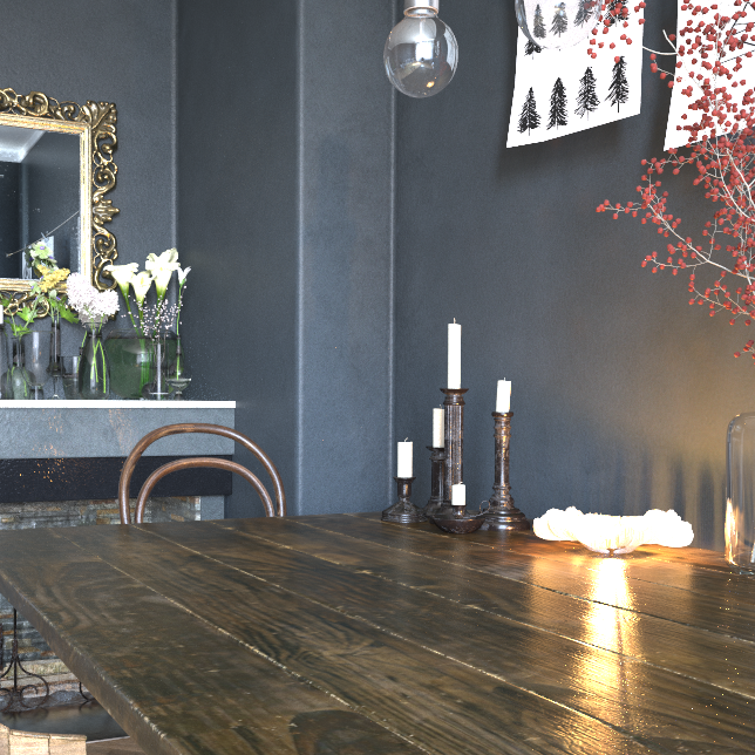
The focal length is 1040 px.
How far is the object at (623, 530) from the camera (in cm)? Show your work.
Edges: (533, 529), (693, 532)
Real size ≈ 26.5 cm
Size in pixels = √((693 − 533)² + (532 − 529)²) = 160 px
Depth = focal length × real size ÷ size in pixels = 1040 × 26.5 ÷ 160 = 172.2 cm
